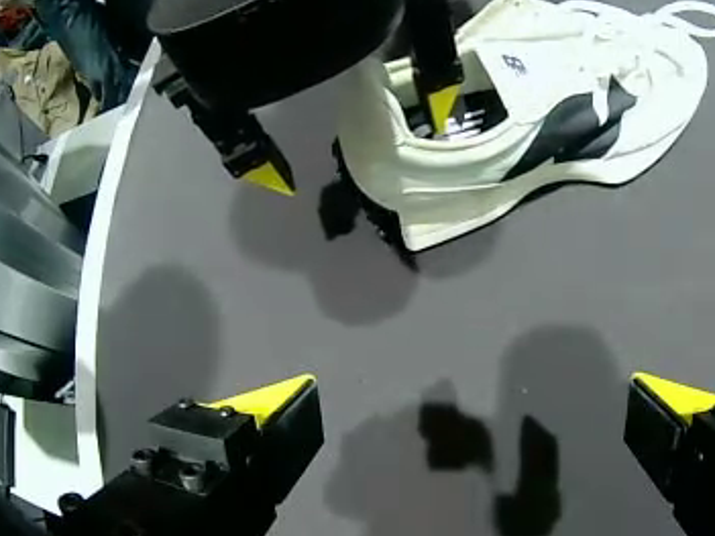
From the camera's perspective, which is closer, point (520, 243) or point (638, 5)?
point (520, 243)

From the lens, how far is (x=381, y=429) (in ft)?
0.84

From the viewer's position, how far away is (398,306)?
10.91 inches

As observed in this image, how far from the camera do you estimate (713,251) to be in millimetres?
223

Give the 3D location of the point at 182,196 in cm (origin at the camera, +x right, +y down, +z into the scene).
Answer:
(-16.0, -5.8, 36.3)

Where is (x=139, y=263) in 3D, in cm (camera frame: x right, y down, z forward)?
(-19.8, 0.1, 35.3)

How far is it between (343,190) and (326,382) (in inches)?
5.40

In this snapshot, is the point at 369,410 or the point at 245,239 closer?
the point at 369,410

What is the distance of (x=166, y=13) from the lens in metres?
0.09

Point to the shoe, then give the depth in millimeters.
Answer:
[546, 106], 202 millimeters

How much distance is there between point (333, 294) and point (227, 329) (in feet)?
0.28

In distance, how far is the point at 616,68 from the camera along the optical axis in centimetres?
20.9

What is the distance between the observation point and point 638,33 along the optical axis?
8.40 inches

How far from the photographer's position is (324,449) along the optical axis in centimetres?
26.0

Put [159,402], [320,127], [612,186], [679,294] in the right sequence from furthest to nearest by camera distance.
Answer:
[320,127]
[159,402]
[612,186]
[679,294]

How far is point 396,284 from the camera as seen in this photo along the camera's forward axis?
0.927 feet

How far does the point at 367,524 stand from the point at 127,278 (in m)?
0.28

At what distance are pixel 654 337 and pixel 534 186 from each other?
0.423ft
